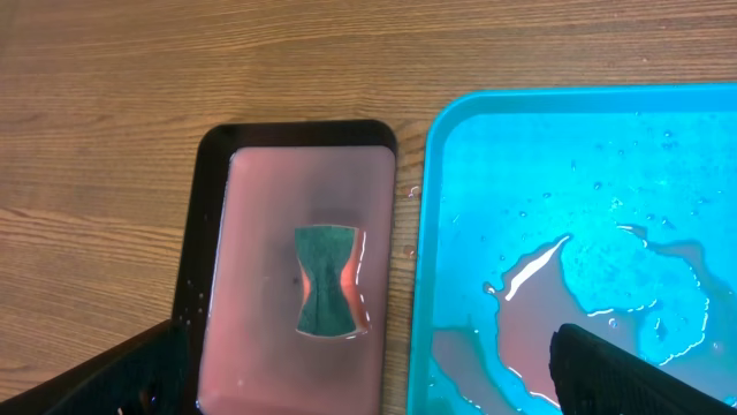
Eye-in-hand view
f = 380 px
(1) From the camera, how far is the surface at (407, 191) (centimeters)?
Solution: 32.9 cm.
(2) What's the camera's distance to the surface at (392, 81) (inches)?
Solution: It's 13.9 in away.
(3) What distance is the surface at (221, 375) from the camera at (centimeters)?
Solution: 33.5 cm, roughly.
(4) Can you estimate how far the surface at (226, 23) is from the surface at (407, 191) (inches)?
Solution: That's roughly 11.4 in.
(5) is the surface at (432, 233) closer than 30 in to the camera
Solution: yep
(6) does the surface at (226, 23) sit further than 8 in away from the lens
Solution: yep
